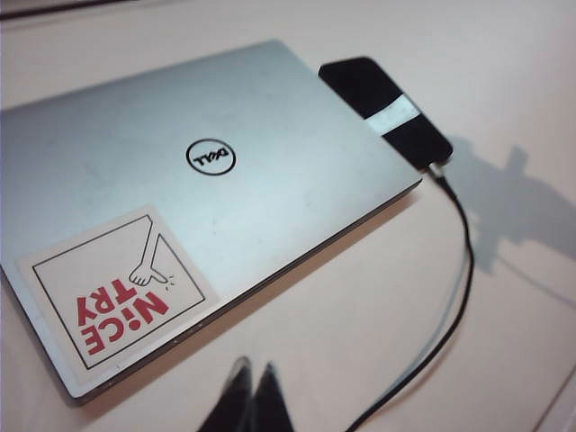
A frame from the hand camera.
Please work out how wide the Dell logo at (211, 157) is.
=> 39 millimeters
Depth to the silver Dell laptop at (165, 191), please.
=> 307 millimeters
